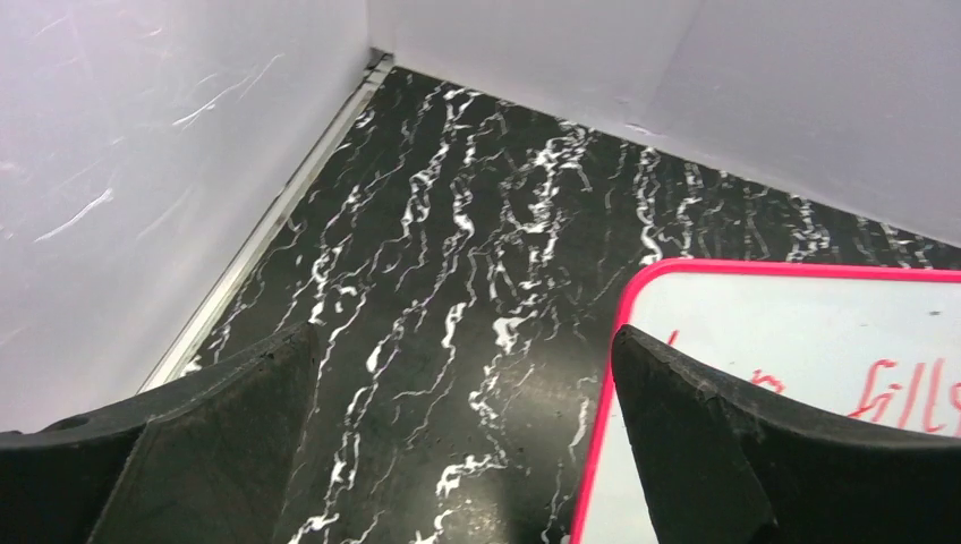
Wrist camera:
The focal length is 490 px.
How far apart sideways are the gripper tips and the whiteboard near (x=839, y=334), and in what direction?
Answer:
21.3 centimeters to the right
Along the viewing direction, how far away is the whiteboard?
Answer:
27.8 centimeters
